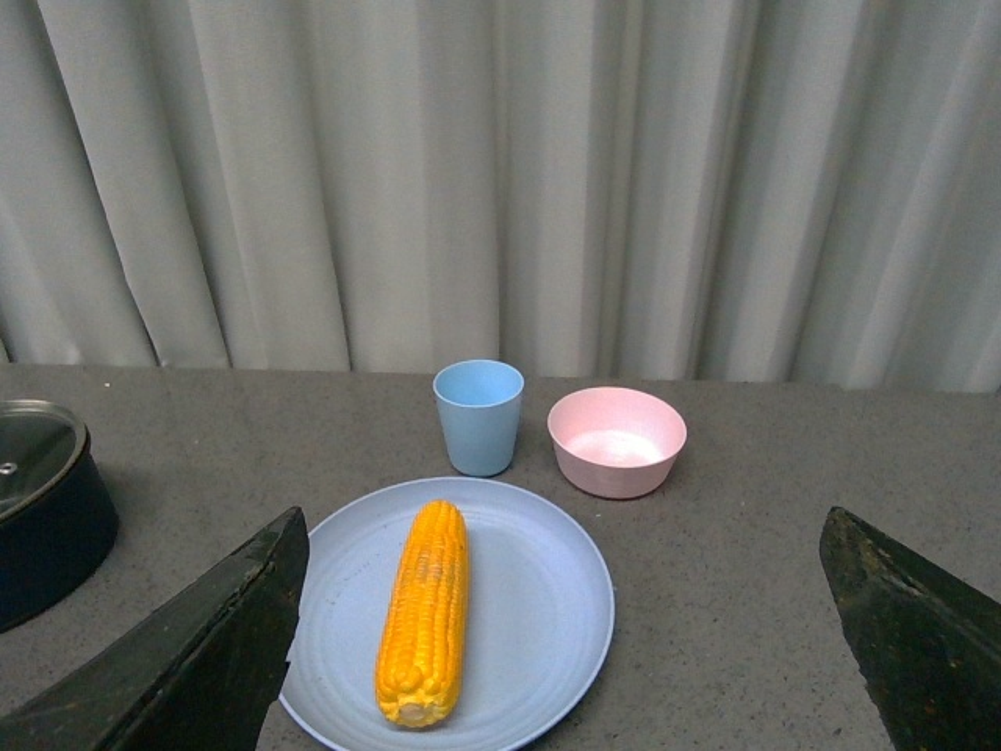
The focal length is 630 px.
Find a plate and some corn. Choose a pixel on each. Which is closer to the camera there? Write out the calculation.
Plate: pixel (540, 621), depth ≈ 41.5 cm
Corn: pixel (418, 665), depth ≈ 33.7 cm
Depths: 33.7 < 41.5
Answer: corn
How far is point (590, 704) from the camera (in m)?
0.370
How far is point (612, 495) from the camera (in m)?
0.522
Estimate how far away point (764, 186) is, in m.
0.615
